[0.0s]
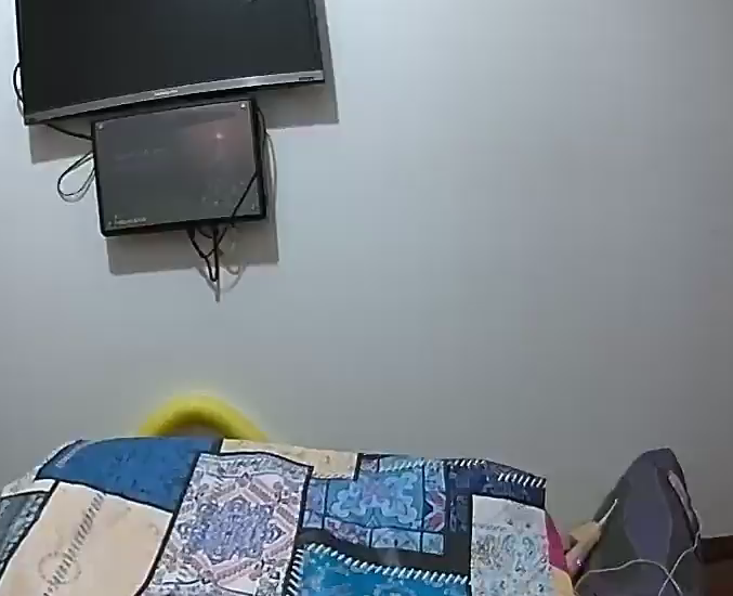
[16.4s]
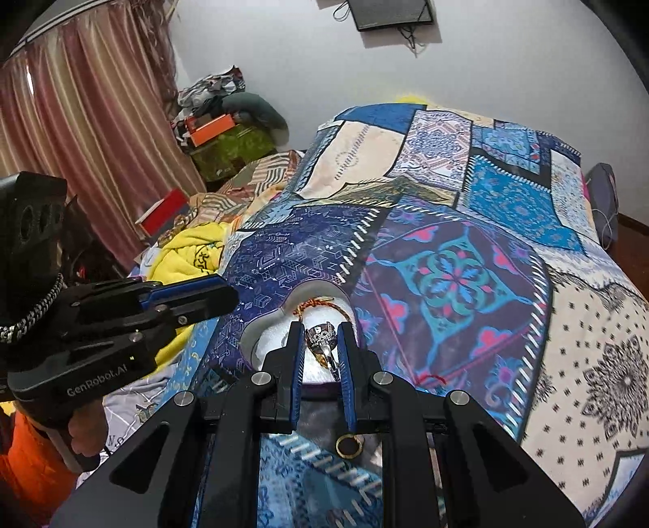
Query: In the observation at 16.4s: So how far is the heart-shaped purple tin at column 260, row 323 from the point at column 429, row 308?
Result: The vector from the heart-shaped purple tin at column 260, row 323 to the point at column 429, row 308 has a length of 0.15 m.
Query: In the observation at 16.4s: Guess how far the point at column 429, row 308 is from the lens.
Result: The picture puts the point at column 429, row 308 at a depth of 0.20 m.
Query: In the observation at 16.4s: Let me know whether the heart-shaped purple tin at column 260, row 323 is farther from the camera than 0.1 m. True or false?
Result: true
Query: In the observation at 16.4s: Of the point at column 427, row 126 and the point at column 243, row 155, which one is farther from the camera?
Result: Measured from the camera, the farther of the point at column 243, row 155 and the point at column 427, row 126 is the point at column 243, row 155.
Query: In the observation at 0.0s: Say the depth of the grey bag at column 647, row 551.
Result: The estimated depth of the grey bag at column 647, row 551 from the camera is 1.40 m.
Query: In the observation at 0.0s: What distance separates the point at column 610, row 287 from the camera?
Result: Measured from the camera, the point at column 610, row 287 is 1.64 m away.
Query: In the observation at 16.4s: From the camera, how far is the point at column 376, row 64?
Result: The distance from the camera to the point at column 376, row 64 is 0.98 m.
